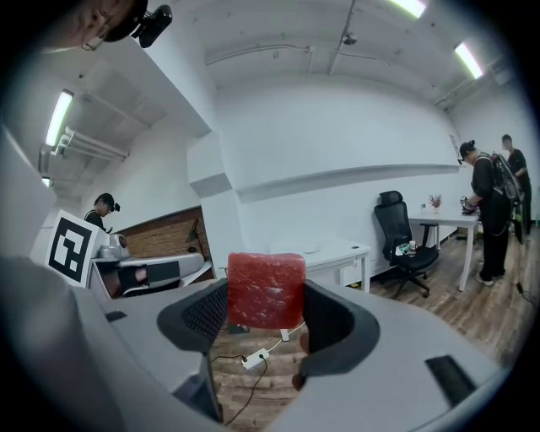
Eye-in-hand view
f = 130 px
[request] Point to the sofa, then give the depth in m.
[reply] sofa not visible
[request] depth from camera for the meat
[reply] 0.07 m
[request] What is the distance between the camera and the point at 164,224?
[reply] 1.52 m
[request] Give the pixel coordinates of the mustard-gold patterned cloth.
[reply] not in the image
